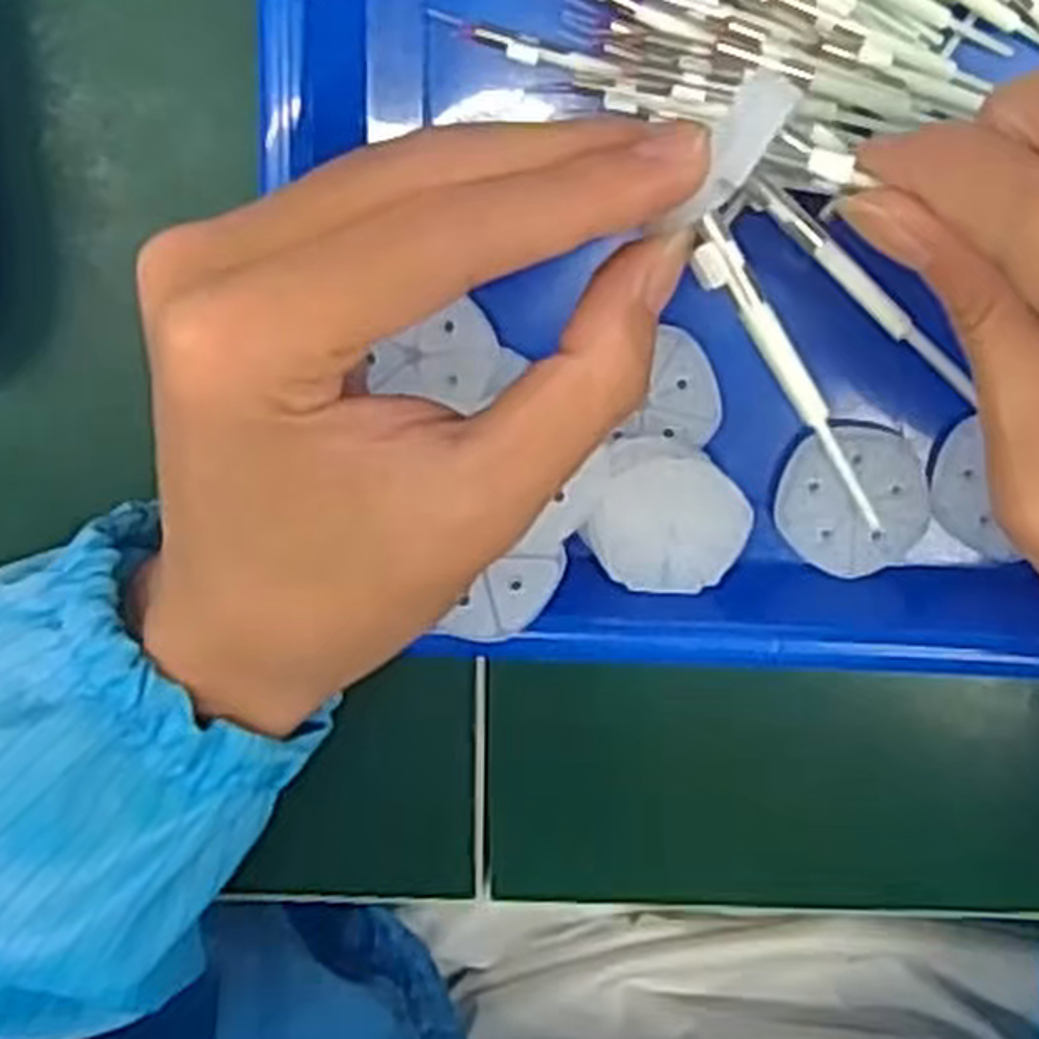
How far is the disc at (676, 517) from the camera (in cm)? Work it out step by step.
Edge pixels: (583, 522), (753, 521)
Physical span ~ 4.2 cm
Apparent span = sqrt((753 - 583)**2 + (522 - 521)**2) = 170 px
Focal length ~ 1300 px
Distance = focal length * physical span / apparent span = 1300 * 4.2 / 170 = 32.1 cm
